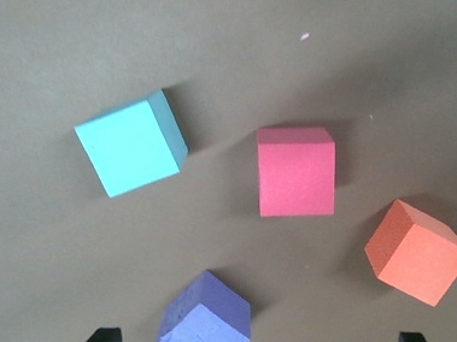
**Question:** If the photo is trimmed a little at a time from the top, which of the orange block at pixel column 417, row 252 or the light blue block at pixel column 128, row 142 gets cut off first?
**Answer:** the light blue block

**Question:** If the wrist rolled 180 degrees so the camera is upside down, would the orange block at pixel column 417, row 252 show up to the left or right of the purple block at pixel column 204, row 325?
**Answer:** left

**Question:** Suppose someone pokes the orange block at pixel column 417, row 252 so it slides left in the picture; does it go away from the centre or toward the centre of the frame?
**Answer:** toward the centre

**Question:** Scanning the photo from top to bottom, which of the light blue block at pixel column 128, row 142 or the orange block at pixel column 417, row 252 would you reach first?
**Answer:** the light blue block

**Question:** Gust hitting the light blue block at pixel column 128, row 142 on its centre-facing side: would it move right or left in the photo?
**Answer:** left

